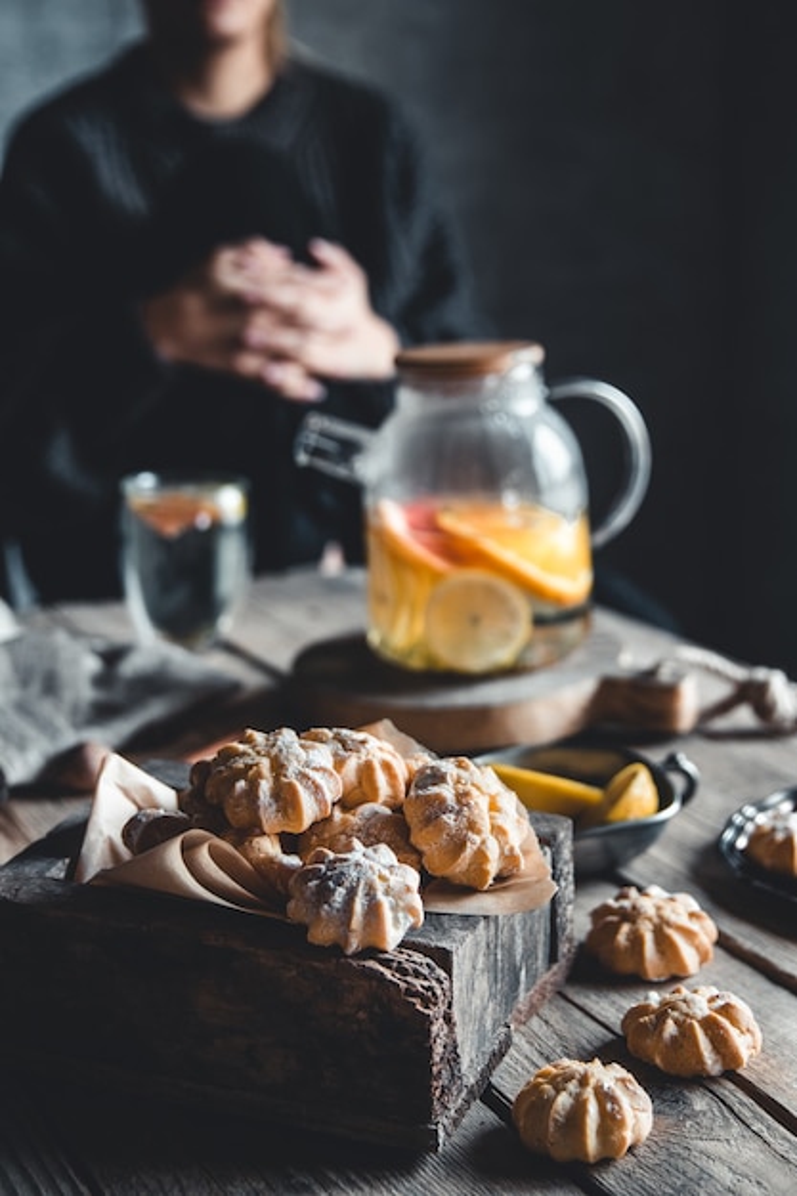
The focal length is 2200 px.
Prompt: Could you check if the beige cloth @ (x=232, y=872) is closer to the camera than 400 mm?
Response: Nope.

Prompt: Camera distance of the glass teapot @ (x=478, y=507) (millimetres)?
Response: 1241 mm.

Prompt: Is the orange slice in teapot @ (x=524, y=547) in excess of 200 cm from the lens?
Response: Nope.

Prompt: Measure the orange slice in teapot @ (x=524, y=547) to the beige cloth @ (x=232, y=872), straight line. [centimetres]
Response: 38.1 cm.

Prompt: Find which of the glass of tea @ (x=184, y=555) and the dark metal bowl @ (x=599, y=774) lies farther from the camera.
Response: The glass of tea.

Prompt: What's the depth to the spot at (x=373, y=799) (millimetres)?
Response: 888 mm.

